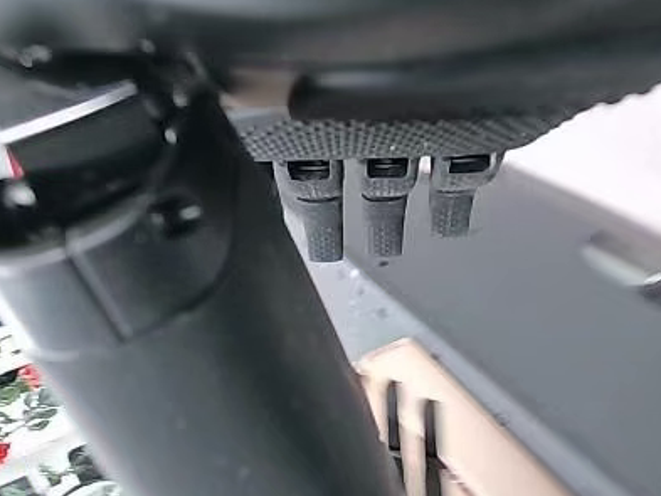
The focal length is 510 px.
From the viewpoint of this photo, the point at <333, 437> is 3 inches away.
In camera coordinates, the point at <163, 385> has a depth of 3 inches.
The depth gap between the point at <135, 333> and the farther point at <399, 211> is 4 inches.
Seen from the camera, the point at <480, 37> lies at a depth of 2 inches.
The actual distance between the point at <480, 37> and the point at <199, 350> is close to 2 inches.
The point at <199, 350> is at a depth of 3 inches.
